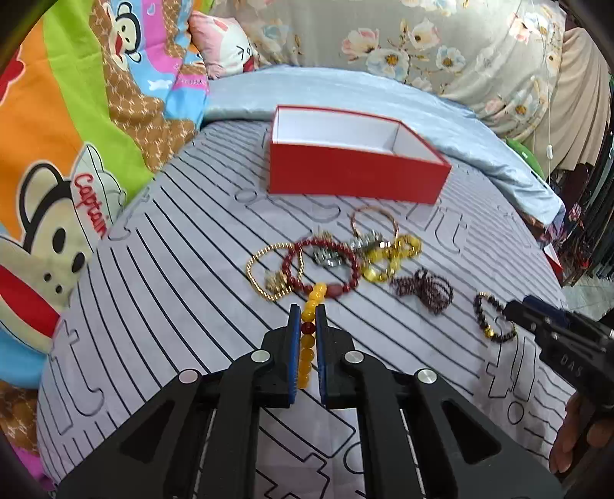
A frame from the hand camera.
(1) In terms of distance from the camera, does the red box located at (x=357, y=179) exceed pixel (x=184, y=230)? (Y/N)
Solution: Y.
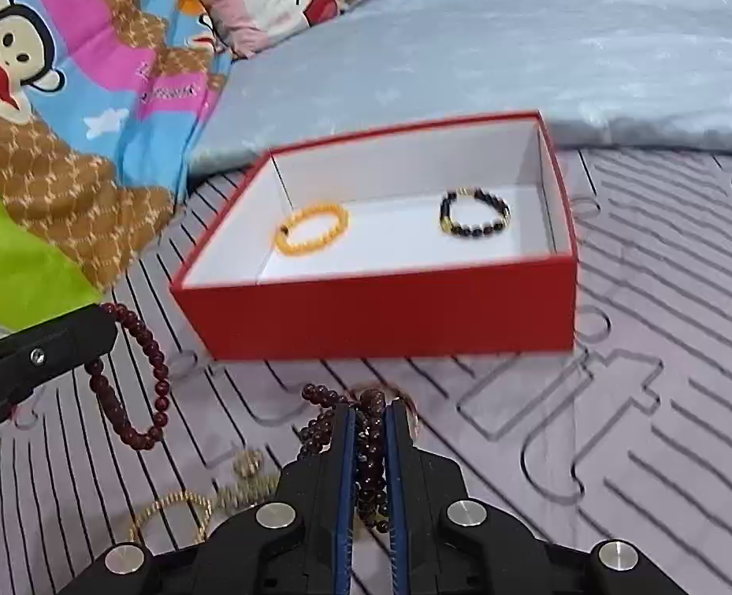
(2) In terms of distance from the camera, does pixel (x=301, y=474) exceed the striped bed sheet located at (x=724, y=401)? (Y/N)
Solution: N.
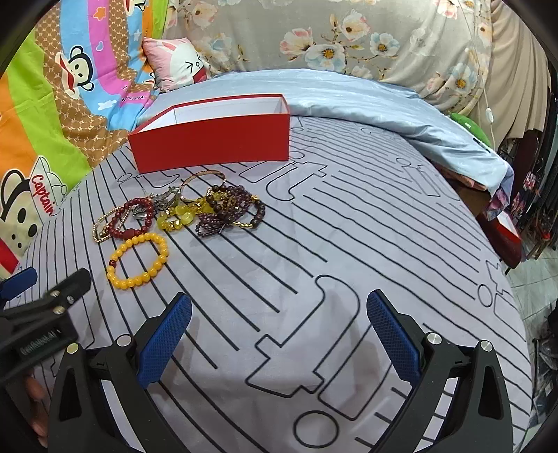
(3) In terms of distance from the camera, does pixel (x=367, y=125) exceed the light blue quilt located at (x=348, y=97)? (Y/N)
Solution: N.
